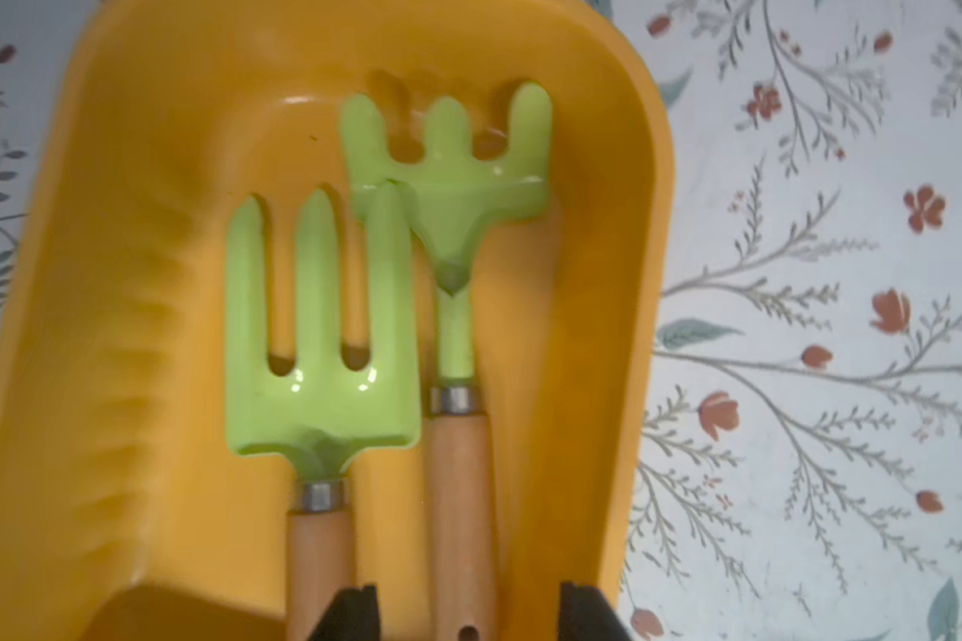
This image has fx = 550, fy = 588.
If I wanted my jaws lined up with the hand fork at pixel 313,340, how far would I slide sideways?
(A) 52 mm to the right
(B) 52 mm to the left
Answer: B
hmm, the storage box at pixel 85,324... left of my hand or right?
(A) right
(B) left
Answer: B
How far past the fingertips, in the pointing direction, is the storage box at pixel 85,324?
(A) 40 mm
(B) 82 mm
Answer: B
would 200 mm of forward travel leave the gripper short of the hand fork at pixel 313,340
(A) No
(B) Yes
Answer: A
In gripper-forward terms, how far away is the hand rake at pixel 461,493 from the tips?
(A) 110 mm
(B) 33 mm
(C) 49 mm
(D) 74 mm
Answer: D
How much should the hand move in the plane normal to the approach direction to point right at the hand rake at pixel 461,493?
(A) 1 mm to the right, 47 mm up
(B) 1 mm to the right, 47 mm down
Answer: B
